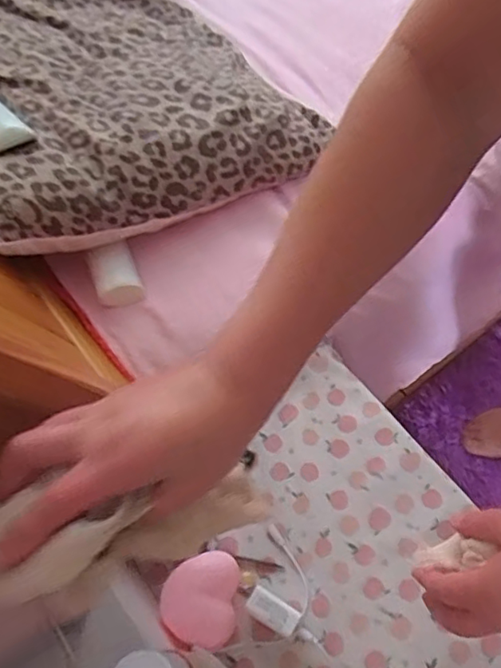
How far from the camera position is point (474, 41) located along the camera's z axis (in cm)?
28.5

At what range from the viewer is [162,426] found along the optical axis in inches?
13.04

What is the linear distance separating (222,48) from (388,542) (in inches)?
25.91

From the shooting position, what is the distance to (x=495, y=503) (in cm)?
94.9

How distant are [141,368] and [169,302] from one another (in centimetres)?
7.5

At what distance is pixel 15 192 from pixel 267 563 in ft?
1.330

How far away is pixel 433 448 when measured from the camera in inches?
39.75

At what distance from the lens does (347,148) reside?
317 millimetres

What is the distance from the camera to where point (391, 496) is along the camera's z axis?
537 mm

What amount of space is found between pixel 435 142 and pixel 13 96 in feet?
1.619

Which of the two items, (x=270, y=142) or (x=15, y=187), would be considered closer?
(x=15, y=187)

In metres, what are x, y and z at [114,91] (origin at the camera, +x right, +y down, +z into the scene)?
(-0.136, -0.255, 0.651)

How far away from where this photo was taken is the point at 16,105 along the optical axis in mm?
635

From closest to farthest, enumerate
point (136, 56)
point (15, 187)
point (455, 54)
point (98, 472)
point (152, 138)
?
point (455, 54) < point (98, 472) < point (15, 187) < point (152, 138) < point (136, 56)

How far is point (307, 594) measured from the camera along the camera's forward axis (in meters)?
0.507

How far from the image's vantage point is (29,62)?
676 mm

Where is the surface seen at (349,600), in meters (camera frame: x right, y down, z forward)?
(0.093, 0.242, 0.497)

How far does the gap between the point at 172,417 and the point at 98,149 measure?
1.190 feet

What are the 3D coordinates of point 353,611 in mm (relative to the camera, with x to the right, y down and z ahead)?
(96, 250, 492)

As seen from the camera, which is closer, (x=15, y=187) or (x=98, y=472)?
(x=98, y=472)

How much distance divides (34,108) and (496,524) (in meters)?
0.580

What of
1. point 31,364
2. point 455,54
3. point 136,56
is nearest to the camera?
point 455,54

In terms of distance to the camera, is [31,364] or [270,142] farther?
[270,142]
